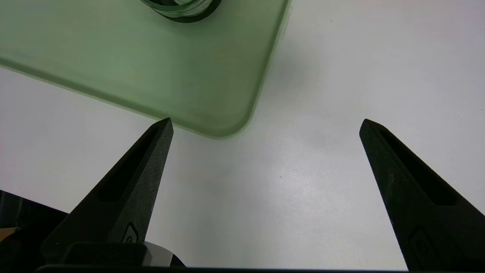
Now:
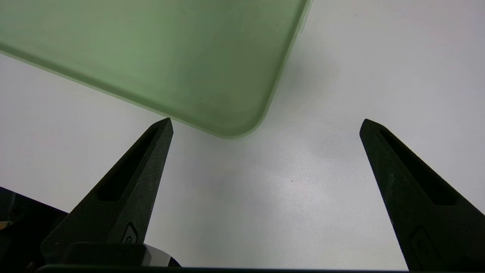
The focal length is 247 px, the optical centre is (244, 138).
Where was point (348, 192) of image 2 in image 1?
[335, 185]
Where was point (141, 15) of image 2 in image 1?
[132, 26]
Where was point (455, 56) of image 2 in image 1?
[429, 51]
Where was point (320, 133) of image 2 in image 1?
[306, 130]
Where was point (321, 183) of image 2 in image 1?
[310, 178]
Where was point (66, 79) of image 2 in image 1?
[65, 89]
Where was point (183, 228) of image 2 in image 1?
[181, 225]
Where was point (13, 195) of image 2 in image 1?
[20, 201]
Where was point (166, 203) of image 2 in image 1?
[164, 202]
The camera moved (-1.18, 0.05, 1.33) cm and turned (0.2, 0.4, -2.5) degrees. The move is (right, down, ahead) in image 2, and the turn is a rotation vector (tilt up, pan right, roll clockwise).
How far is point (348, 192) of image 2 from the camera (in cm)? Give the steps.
Same point in image 1: (335, 185)
Lens distortion: small
Corrected for the turn = (335, 185) rotated by (-0.2, -0.4, 2.5) degrees = (331, 190)
Parallax in x = 331 − 348 = -17 px
Pixels from centre = 331 − 244 = 87 px
Depth = (focal length × move right − pixels from centre × move ahead) ÷ parallax = (247 × (-1.18) − 87 × 1.33) ÷ (-17) = (-291.46 − 115.71) ÷ (-17) = -407.17 ÷ (-17) = 24.0 cm
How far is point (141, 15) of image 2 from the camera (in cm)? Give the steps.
Same point in image 1: (132, 26)
Lens distortion: small
Corrected for the turn = (132, 26) rotated by (-0.2, -0.4, 2.5) degrees = (135, 22)
Parallax in y = 22 − 15 = 7 px, too small to triangulate
Depth ≈ 22.2 cm
